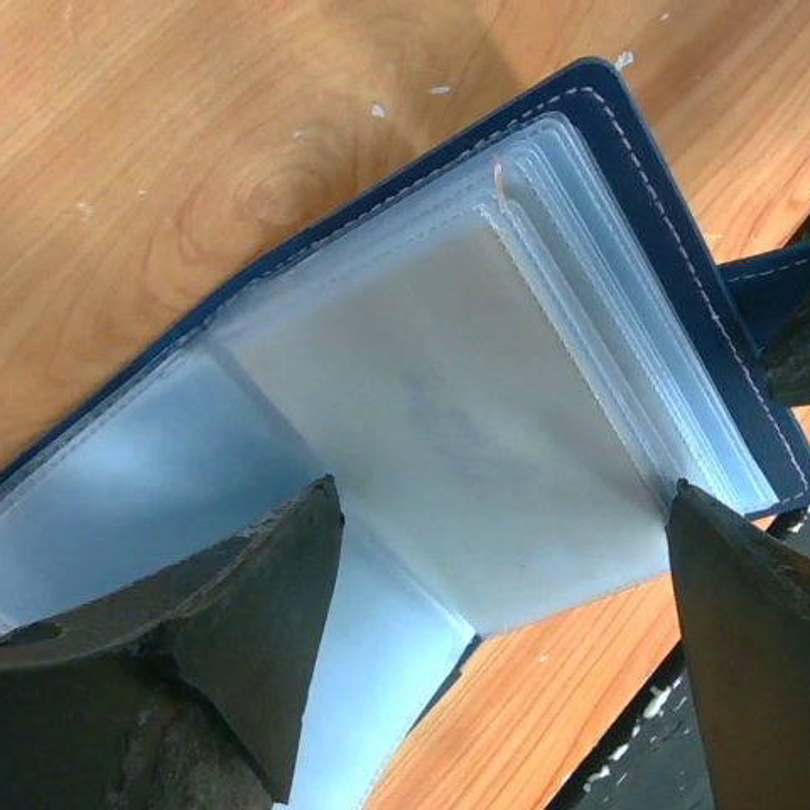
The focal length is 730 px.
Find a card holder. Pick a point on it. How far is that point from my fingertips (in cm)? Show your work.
Where the fingertips would meet: pixel (504, 498), depth ≈ 14.9 cm
Card holder: pixel (480, 353), depth ≈ 12.7 cm
Forward = object depth − fingertip depth = 12.7 − 14.9 = -2.2 cm
Right of the fingertips ≈ -0.4 cm
Down from the fingertips ≈ -2.8 cm
Distance = √(forward² + right² + down²) = √((-2.2)² + (-0.4)² + (-2.8)²) = 3.6 cm
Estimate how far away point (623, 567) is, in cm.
15.7
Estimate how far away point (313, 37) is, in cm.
13.5
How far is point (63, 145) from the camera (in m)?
0.120
